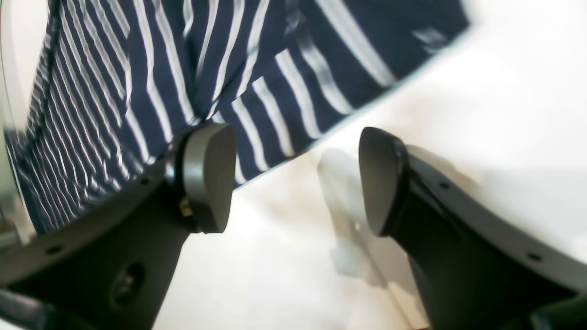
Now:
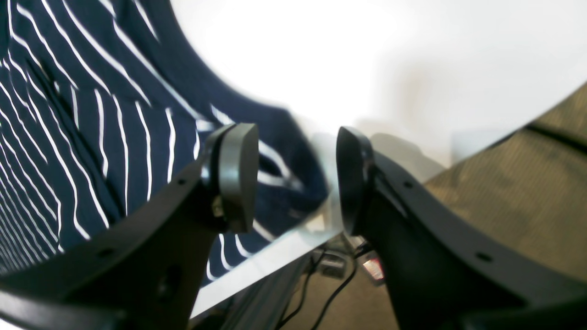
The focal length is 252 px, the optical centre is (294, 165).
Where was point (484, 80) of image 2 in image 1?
out of view
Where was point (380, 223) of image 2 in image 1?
on the gripper
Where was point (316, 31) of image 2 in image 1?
[584, 57]
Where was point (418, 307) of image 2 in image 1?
on the gripper
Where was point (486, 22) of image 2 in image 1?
out of view
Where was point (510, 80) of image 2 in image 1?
out of view
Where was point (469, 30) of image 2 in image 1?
out of view
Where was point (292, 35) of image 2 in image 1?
[543, 58]
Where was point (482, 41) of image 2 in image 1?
out of view
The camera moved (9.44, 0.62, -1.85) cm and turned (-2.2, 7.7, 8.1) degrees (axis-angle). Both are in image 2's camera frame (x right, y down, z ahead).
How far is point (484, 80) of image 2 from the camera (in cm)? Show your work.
Same point in image 1: out of view, so can't triangulate
Estimated depth ≈ 12.2 cm
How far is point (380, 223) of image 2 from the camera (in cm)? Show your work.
Same point in image 1: it moves with the camera, so can't triangulate
Estimated depth ≈ 8.4 cm
